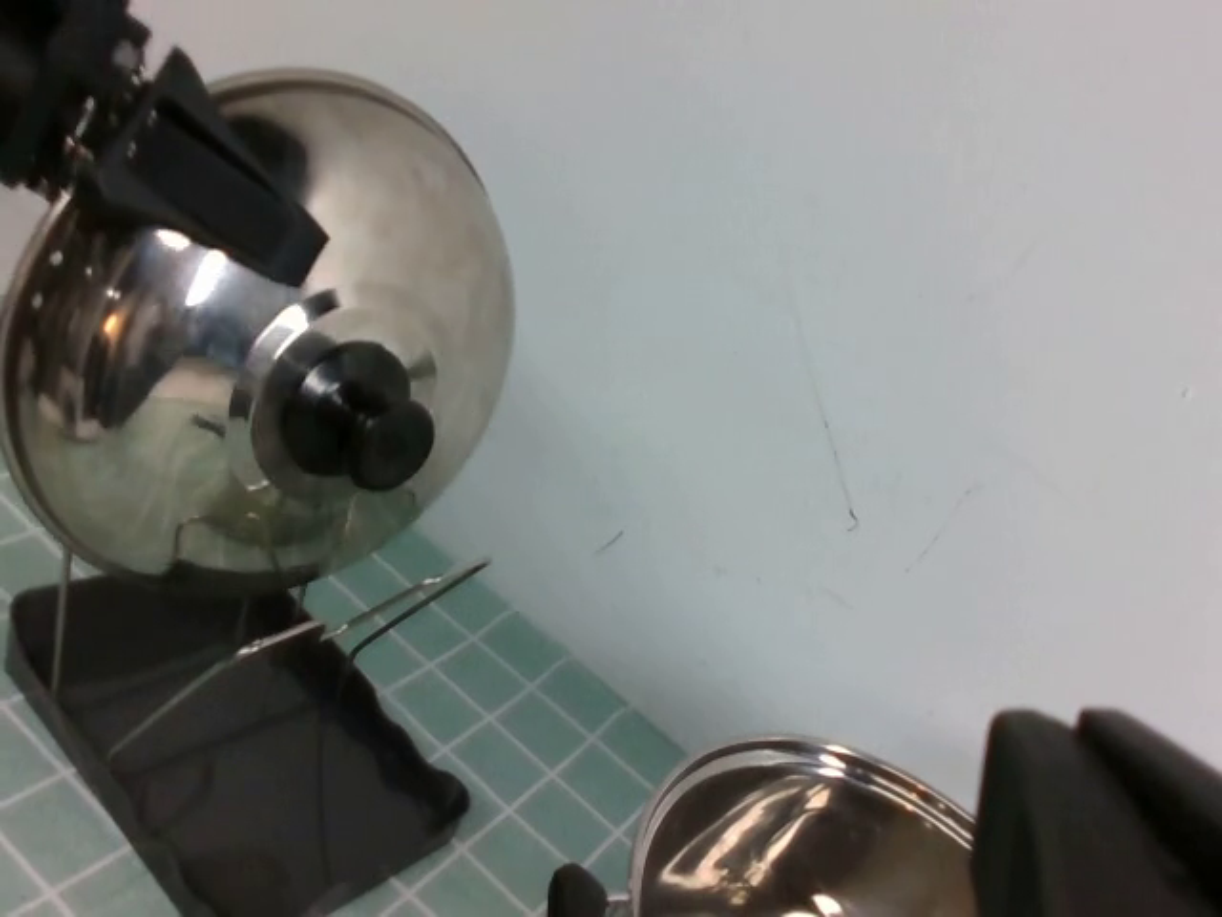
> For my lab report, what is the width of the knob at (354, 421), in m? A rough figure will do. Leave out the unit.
0.06
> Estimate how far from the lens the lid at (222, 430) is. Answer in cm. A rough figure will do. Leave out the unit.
42
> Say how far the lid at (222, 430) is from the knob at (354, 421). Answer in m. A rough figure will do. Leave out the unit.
0.05
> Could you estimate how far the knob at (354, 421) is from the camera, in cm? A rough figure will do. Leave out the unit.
43
